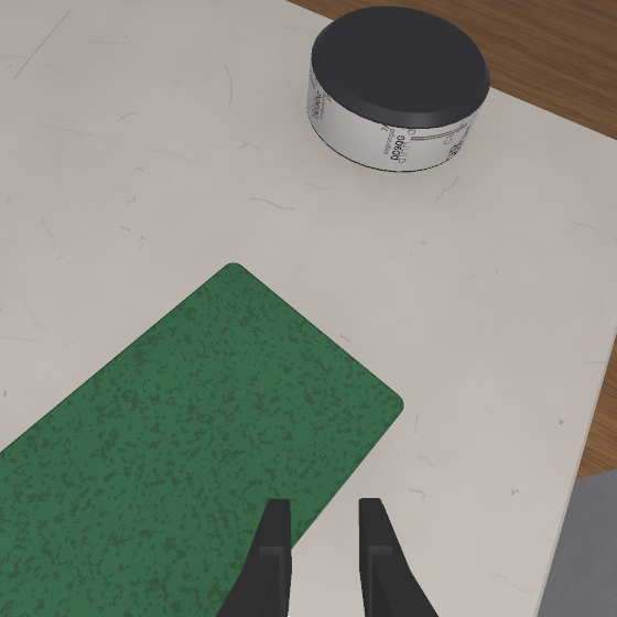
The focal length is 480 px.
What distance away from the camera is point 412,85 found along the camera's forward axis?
0.700ft

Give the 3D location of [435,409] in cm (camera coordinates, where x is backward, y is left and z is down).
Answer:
(-18.1, -4.8, 3.8)

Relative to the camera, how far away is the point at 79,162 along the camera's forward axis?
22.3 centimetres

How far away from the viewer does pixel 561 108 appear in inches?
57.85

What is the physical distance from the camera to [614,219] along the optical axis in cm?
23.2

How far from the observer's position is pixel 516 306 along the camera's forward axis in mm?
205

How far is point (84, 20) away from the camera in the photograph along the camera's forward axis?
271 mm

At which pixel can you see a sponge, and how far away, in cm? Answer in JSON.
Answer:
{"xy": [183, 458], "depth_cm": 12.8}

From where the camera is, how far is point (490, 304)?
20.4cm

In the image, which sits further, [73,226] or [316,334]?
[73,226]

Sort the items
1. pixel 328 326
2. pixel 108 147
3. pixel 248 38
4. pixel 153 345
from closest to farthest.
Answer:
pixel 153 345, pixel 328 326, pixel 108 147, pixel 248 38

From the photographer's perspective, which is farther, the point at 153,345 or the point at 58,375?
the point at 58,375

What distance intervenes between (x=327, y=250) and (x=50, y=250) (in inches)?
4.56

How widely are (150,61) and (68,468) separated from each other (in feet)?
0.728

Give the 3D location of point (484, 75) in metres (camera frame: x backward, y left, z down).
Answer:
(-0.221, -0.080, -0.107)

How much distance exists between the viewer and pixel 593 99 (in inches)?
59.11

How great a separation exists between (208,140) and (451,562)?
206mm

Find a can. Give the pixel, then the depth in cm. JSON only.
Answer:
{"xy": [394, 88], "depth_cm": 21.1}

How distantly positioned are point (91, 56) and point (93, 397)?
0.686 feet
